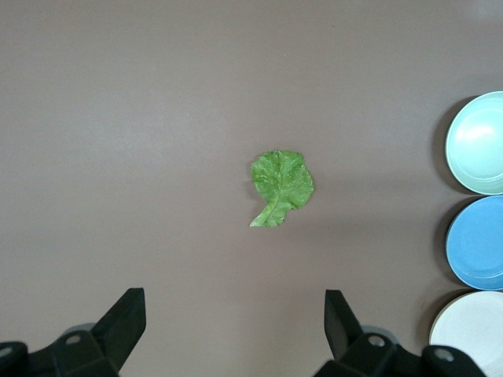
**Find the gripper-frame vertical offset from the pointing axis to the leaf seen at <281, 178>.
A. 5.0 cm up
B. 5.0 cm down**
A

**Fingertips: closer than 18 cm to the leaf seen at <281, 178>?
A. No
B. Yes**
A

